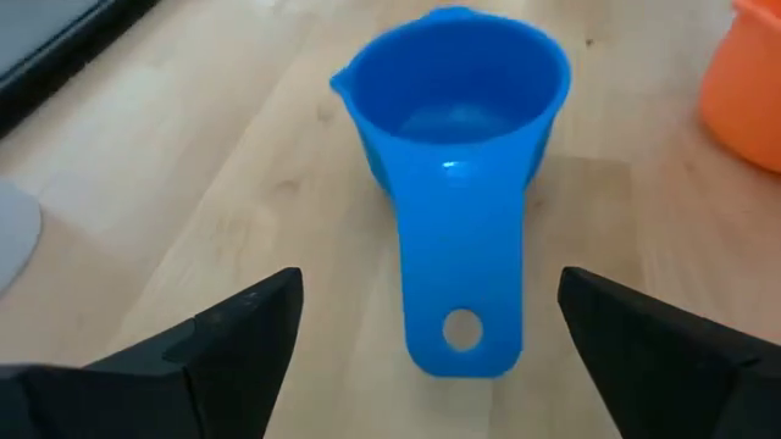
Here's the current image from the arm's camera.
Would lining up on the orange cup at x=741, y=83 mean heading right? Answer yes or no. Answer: yes
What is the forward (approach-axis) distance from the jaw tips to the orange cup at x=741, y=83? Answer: 6.2 cm
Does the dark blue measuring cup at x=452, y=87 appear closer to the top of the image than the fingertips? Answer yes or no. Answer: yes
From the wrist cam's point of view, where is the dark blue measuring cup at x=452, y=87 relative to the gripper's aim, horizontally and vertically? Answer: right by 1.6 cm / up by 5.2 cm
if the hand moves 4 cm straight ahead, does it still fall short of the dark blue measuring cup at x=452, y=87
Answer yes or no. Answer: yes
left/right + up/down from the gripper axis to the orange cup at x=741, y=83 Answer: right by 12.2 cm / up by 5.5 cm
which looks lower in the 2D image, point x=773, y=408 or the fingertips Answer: point x=773, y=408
